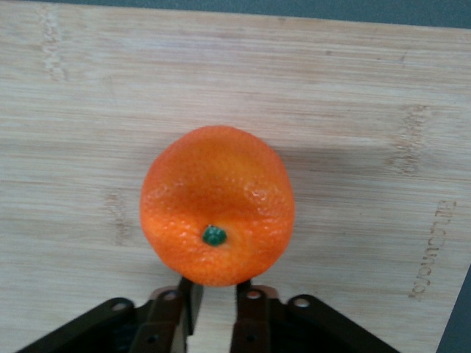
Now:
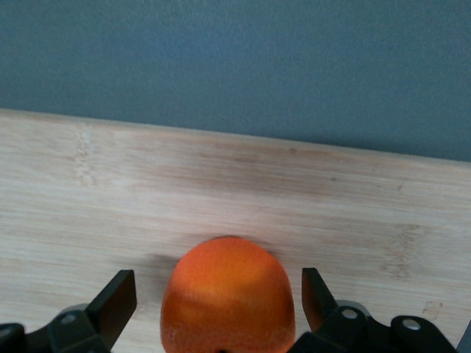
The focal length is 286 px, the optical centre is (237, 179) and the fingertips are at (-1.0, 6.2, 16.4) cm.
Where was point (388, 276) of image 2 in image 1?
[396, 172]
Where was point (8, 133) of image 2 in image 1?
out of view
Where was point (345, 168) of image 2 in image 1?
[340, 37]
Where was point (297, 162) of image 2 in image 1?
[287, 34]
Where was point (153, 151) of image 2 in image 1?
[128, 31]
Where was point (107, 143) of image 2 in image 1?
[77, 26]
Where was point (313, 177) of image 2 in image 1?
[306, 52]
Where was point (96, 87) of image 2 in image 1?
out of view
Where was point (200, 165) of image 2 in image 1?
[181, 45]
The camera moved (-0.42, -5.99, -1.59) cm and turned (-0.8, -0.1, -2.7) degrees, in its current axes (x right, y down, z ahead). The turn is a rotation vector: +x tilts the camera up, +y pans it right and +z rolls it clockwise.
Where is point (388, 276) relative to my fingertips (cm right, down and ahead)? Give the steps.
In image 1: (396, 172)
Lens distortion: small
Corrected for the turn = (396, 172) rotated by (0.8, 0.1, 2.7) degrees = (397, 176)
Disparity in y = 176 − 276 = -100 px
Pixels from centre = 176 − 179 = -3 px
Depth = (focal length × move down − pixels from centre × move ahead) ÷ disparity = (286 × (-5.99) − (-3) × (-1.59)) ÷ (-100) = (-1713.14 − 4.77) ÷ (-100) = -1717.91 ÷ (-100) = 17.2 cm
Right of the camera = (x − centre x) × depth ÷ focal length = (388 − 237) × 17.2 ÷ 286 = 9.1 cm
Down from the camera = (y − centre y) × depth ÷ focal length = (276 − 179) × 17.2 ÷ 286 = 5.8 cm
Offset = (right, down, depth) − fingertips = (9.1, 5.8, 17.2) − (-1.0, 6.2, 16.4) = (10.1, -0.4, 0.8) cm
Between the fingers? no
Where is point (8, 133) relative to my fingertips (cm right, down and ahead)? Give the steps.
In image 1: out of view, so can't triangulate
Depth by eye ≈ 15.2 cm
Right of the camera = (x − centre x) × depth ÷ focal length = (8 − 237) × 15.2 ÷ 286 = -12.2 cm
Down from the camera = (y − centre y) × depth ÷ focal length = (133 − 179) × 15.2 ÷ 286 = -2.4 cm
Offset = (right, down, depth) − fingertips = (-12.2, -2.4, 15.2) − (-1.0, 6.2, 16.4) = (-11.2, -8.6, -1.2) cm
Between the fingers? no
